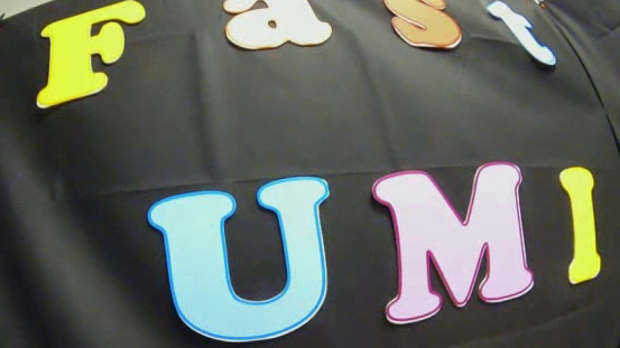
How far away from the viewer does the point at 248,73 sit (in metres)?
0.744

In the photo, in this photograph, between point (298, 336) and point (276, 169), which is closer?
point (298, 336)

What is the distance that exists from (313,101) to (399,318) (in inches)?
19.44

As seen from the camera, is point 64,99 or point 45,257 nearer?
point 45,257

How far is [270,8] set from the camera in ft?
2.635

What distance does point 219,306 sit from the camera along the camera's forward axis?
0.572 metres

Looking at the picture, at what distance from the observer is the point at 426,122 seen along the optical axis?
72.6 cm

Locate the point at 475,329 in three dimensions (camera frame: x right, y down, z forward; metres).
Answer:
(0.361, 0.308, 0.602)

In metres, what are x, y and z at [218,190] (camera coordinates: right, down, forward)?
(-0.172, 0.035, 0.657)

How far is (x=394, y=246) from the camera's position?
25.44 inches

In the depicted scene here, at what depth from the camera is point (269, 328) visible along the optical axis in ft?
1.849

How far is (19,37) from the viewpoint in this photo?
28.86 inches

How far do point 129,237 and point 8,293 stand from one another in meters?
0.331

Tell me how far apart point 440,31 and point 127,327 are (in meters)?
1.026

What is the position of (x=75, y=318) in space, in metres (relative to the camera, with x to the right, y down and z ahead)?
(-0.436, 0.312, 0.523)

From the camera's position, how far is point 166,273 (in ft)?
1.919

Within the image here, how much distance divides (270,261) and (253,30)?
576 millimetres

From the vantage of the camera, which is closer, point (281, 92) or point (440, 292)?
point (440, 292)

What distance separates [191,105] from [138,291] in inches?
17.42

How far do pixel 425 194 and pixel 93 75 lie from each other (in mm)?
772

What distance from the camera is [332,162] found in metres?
0.694
